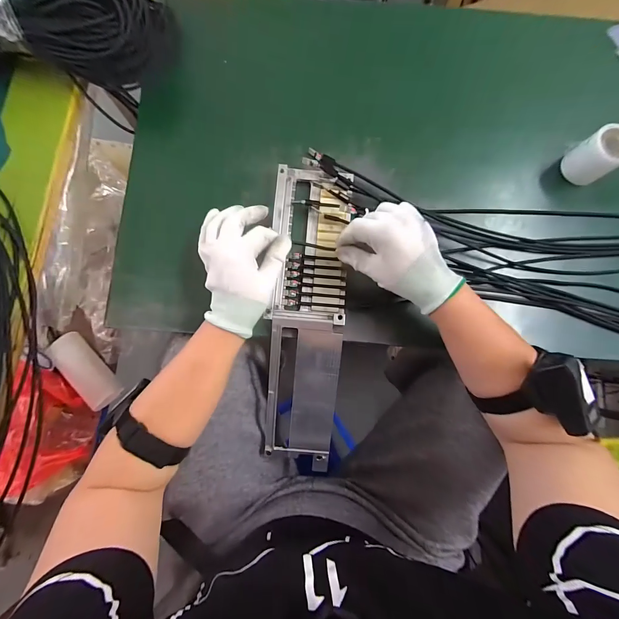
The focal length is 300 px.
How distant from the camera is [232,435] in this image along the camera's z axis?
391 millimetres

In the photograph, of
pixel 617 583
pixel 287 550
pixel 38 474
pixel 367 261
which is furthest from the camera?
pixel 38 474

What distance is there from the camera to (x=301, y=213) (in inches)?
16.16

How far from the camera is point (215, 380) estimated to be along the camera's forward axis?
337mm

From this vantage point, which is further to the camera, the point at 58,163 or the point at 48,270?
the point at 48,270

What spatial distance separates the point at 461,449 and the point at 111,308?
18.55 inches

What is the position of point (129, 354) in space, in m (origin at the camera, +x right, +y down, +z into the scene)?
(-0.419, 0.105, 0.700)

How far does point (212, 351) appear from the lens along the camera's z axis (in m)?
0.336

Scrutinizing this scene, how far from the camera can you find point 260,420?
0.426 meters

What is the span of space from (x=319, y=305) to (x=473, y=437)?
0.253 metres

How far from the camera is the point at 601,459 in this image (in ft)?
0.916

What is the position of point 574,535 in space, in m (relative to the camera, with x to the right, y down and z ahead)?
(0.189, 0.161, 0.214)

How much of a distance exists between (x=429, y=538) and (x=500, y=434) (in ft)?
0.603

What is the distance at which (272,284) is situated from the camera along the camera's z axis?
33.9cm

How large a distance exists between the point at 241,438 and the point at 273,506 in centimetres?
10.8

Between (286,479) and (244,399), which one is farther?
(286,479)

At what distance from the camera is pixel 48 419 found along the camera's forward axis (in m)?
0.647

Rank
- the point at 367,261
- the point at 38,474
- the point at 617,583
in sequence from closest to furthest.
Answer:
the point at 617,583, the point at 367,261, the point at 38,474

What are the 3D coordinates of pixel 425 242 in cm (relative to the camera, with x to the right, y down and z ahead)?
(11.8, -6.8, 30.5)

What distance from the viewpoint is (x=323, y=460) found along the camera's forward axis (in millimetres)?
414

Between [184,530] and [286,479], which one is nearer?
[184,530]

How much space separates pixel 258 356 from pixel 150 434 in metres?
0.158

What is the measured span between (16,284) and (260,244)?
299 mm
